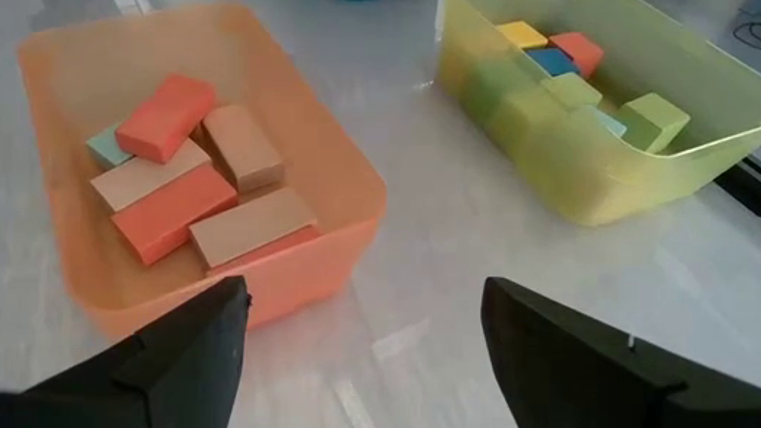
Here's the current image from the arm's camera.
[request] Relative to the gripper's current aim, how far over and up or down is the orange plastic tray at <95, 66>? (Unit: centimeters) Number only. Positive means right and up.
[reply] -13.7, 4.6
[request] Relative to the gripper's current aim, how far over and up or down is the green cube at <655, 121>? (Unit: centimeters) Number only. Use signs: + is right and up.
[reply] 20.4, 1.2
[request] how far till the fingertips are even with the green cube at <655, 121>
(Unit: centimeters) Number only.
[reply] 20.6
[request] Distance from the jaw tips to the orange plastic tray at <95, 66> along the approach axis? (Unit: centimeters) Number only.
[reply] 18.6
